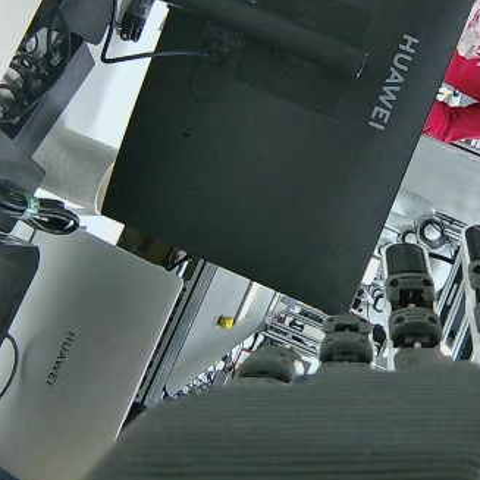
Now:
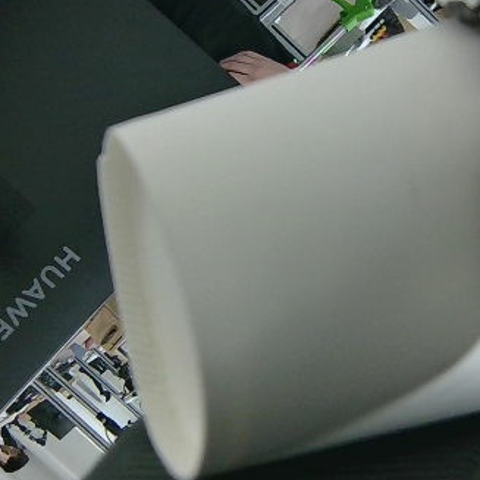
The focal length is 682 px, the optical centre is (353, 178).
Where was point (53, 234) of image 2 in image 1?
[392, 28]
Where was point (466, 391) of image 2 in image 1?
out of view
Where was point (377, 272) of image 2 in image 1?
out of view
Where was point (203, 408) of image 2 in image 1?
out of view
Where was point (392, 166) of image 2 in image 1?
out of view
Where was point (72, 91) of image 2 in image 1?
out of view
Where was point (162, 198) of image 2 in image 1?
out of view
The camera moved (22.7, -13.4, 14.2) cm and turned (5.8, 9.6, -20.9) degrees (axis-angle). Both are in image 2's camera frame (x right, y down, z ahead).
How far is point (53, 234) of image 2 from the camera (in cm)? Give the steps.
In image 1: (392, 28)
Lens distortion: small
With the camera's turn undone = (392, 28) rotated by (-5.8, -9.6, 20.9) degrees = (318, 101)
Shift in x = 318 − 53 = 265 px
Pixels from centre = 318 − 353 = -35 px
Depth = (focal length × move right − pixels from centre × move ahead) ÷ shift = (682 × 22.7 − (-35) × 14.2) ÷ 265 = (15481.4 − (-497)) ÷ 265 = 15978.4 ÷ 265 = 60.3 cm
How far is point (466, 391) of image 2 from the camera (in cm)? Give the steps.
In image 1: out of view, so can't triangulate
Depth by eye ≈ 11.9 cm
